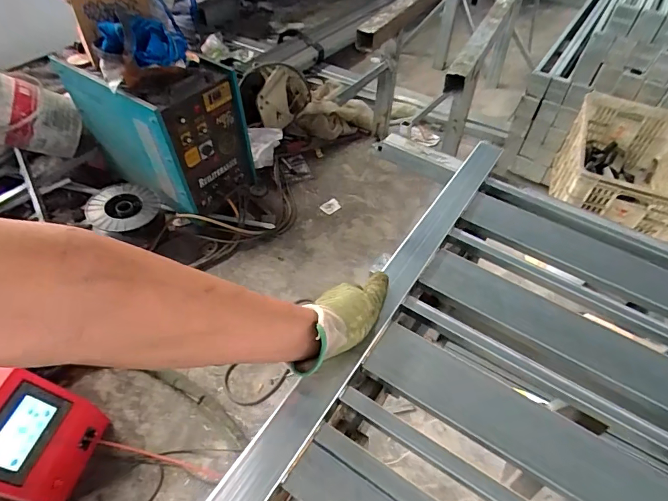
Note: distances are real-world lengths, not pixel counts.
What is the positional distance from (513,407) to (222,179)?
4.984 ft

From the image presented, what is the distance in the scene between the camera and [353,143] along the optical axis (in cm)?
230.5

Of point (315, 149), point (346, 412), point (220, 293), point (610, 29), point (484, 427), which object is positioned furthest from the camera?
point (315, 149)

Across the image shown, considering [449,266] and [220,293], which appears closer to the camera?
[220,293]

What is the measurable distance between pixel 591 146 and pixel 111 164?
2.04m

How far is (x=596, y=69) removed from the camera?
1554 mm

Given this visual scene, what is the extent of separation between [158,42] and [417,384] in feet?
4.45

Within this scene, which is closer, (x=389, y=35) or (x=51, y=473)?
(x=51, y=473)

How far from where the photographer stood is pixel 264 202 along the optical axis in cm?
206.5

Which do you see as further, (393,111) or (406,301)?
(393,111)

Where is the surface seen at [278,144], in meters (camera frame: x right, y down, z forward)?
(-0.273, -0.530, 2.056)

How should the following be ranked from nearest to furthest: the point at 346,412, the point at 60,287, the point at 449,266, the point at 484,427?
the point at 60,287
the point at 484,427
the point at 346,412
the point at 449,266

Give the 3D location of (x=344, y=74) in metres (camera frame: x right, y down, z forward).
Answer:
(0.072, -1.097, 2.540)

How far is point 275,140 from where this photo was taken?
2039 mm

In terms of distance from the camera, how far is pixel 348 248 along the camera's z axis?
1.86 metres

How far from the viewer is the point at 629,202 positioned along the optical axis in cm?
114.2

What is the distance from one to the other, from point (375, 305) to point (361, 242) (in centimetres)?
134.5

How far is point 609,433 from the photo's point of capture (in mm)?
467

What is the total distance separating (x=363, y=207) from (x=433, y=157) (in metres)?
1.11

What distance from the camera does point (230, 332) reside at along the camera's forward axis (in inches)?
14.43

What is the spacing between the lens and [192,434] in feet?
4.21

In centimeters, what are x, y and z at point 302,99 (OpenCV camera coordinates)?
(-17.4, -86.0, 233.8)

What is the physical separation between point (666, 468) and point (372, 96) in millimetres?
2243
